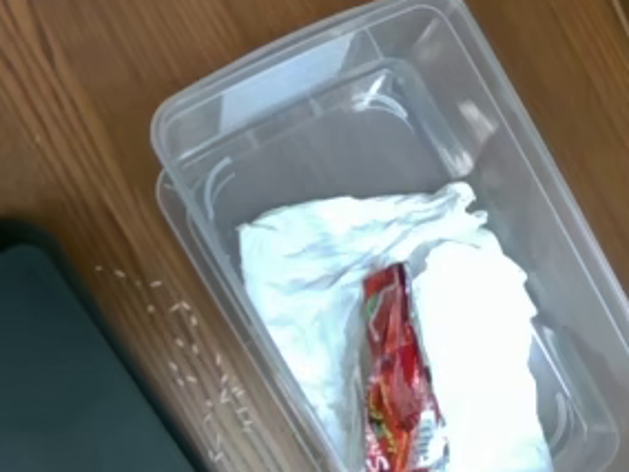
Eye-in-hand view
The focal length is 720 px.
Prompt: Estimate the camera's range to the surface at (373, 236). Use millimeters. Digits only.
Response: 451

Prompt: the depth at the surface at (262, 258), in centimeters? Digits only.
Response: 44.0

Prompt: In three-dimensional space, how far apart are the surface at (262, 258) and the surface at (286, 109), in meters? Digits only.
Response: 0.096

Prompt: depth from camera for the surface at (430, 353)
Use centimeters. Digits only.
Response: 43.0

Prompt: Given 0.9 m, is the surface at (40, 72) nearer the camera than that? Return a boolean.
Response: True

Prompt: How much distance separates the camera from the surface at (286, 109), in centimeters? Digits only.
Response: 46.2

